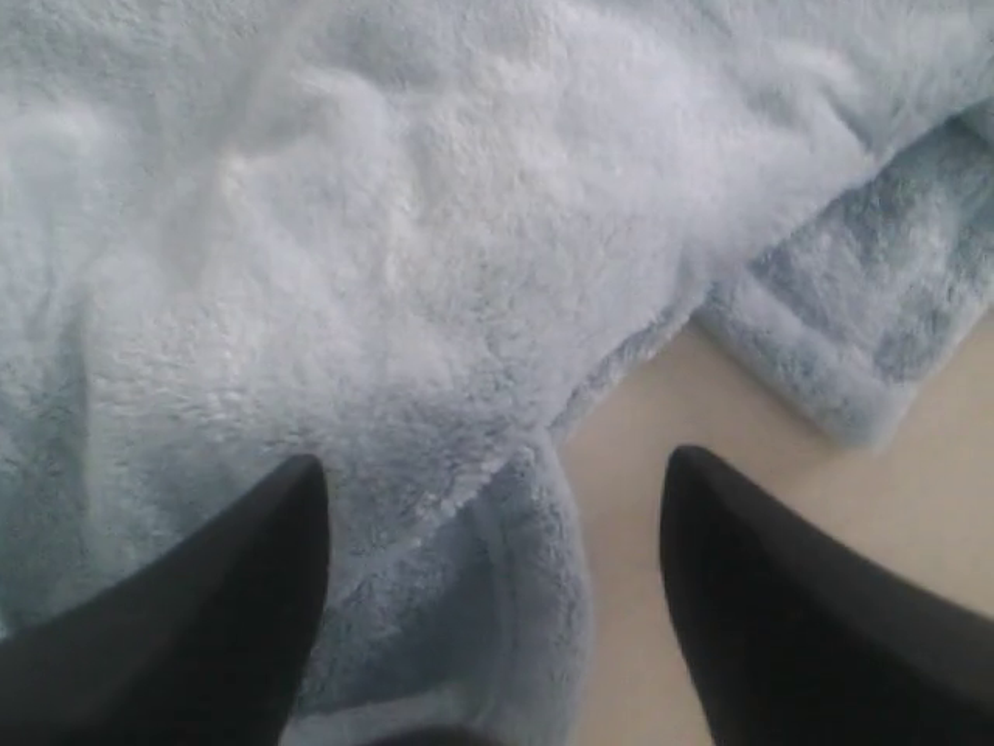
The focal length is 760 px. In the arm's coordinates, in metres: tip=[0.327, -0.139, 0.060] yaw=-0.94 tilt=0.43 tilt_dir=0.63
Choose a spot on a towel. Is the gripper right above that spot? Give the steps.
Towel: pixel (370, 237)
Where the gripper would land: (501, 498)
Gap right in the image ≈ -0.025 m
Gap up in the image ≈ 0.054 m
Image right, in the arm's axes = (cos(yaw), sin(yaw)) = (cos(-0.94), sin(-0.94)) = (0.590, -0.808)
Image up, in the arm's axes = (-sin(yaw), cos(yaw)) = (0.808, 0.590)
Move = gap right · image right + gap up · image up = -0.025 · (0.590, -0.808) + 0.054 · (0.808, 0.590) = (0.029, 0.052) m
Target = tip + move = (0.327, -0.139) + (0.029, 0.052) = (0.356, -0.087) m
Length of the move = √(0.029² + 0.052²) = 0.060 m
Lined up (within 0.02 m)? 0.060 ≥ 0.02, so no
